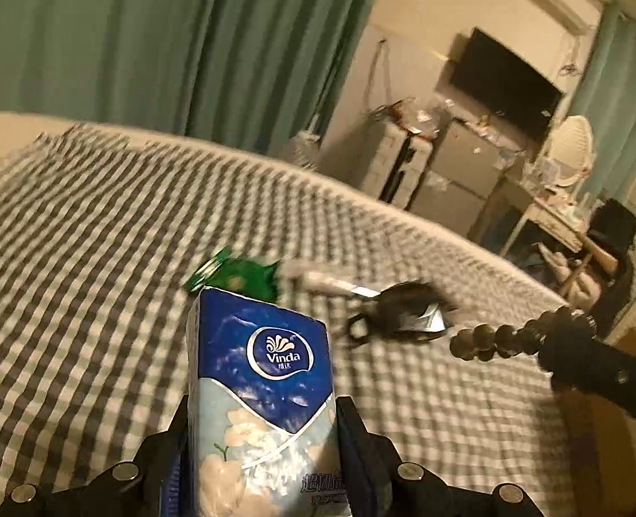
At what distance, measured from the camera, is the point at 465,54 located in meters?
1.67

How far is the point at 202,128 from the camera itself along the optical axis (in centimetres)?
201.8

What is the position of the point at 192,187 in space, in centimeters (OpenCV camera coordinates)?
(-15.4, -9.4, 42.3)

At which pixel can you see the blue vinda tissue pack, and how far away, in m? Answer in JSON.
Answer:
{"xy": [262, 416], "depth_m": 0.088}

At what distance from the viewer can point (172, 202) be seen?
0.39 meters

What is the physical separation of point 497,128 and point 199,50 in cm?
179.8

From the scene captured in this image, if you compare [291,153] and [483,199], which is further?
[483,199]

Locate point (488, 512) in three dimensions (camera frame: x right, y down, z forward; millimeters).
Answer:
(45, 58, 62)

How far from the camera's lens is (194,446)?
76 mm

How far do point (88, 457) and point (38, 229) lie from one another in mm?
251

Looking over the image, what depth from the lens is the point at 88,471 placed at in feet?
0.46

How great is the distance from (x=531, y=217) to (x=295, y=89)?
1.50 metres

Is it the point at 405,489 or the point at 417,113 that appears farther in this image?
the point at 417,113

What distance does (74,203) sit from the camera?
1.077 ft

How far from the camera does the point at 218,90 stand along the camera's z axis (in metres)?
1.91

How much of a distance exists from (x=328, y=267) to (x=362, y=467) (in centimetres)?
31.7

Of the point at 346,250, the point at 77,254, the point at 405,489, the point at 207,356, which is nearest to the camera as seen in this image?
the point at 405,489

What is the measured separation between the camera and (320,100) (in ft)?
6.41
